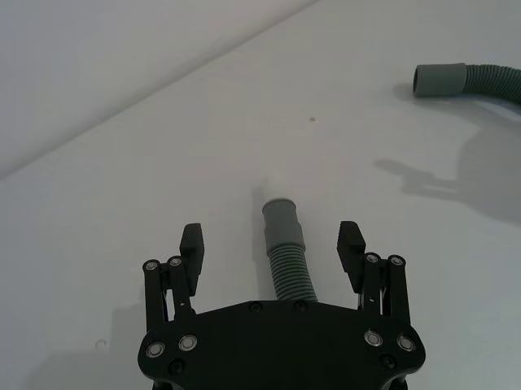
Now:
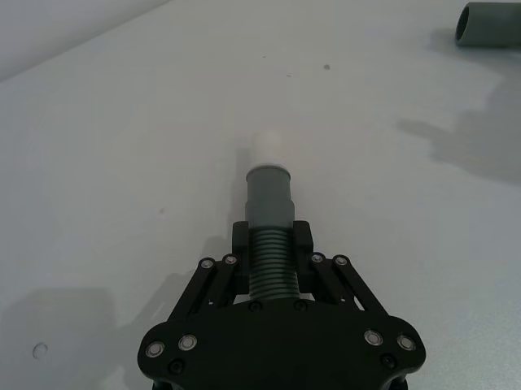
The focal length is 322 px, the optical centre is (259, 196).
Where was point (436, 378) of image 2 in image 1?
hidden
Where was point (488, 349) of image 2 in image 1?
[438, 328]
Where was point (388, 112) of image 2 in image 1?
[360, 153]
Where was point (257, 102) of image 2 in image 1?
[258, 153]
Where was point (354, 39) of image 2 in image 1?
[332, 98]
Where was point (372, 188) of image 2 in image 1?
[347, 212]
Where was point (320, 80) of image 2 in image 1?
[305, 133]
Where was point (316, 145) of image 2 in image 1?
[303, 183]
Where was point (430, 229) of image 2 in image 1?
[393, 241]
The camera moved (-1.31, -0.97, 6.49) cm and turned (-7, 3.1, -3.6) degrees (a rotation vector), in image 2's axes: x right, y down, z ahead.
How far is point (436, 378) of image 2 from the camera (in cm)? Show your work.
In image 1: hidden, so can't triangulate
Depth by eye ≈ 14.9 cm
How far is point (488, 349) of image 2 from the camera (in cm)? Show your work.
In image 1: (438, 328)
Lens distortion: small
Corrected for the turn = (438, 328) rotated by (7, -3.1, 3.6) degrees = (402, 291)
Shift in x = 402 - 488 = -86 px
Pixels from centre = 402 - 259 = 143 px
Depth = (focal length * move right - pixels from centre * move ahead) / shift = (322 * (-1.31) - 143 * 6.49) / (-86) = (-421.82 - 928.07) / (-86) = -1349.89 / (-86) = 15.7 cm
